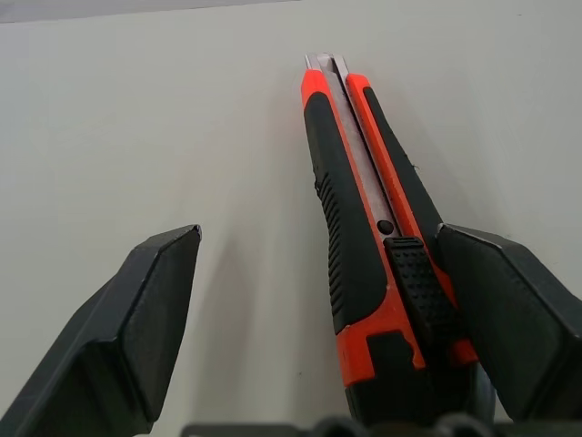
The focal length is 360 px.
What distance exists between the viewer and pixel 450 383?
7.7 centimetres

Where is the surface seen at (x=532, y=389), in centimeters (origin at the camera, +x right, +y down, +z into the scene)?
(4.3, 3.0, 6.3)

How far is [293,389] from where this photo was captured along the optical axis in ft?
0.327

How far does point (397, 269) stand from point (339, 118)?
6.2 centimetres

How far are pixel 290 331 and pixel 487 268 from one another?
0.058 metres

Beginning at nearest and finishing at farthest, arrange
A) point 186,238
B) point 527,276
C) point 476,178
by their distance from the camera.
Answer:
point 527,276
point 186,238
point 476,178

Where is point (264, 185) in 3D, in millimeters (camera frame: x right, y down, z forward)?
(-11, -14, 139)

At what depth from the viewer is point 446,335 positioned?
0.080m

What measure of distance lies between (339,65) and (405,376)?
12.2cm

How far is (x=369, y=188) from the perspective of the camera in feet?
0.368

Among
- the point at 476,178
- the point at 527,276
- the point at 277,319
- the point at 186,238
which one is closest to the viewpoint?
the point at 527,276

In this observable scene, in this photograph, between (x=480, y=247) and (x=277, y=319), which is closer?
(x=480, y=247)

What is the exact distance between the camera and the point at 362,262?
0.299 ft

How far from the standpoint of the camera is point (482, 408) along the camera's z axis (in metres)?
0.075

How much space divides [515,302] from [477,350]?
18 mm

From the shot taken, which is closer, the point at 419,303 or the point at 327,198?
the point at 419,303

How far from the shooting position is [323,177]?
113mm

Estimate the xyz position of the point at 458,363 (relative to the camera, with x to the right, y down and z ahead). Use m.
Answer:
(0.037, 0.031, 0.078)

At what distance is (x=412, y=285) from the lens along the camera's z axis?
0.087 m

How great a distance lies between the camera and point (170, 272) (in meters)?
0.077

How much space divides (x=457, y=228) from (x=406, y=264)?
0.016 m

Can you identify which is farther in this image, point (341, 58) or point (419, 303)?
point (341, 58)
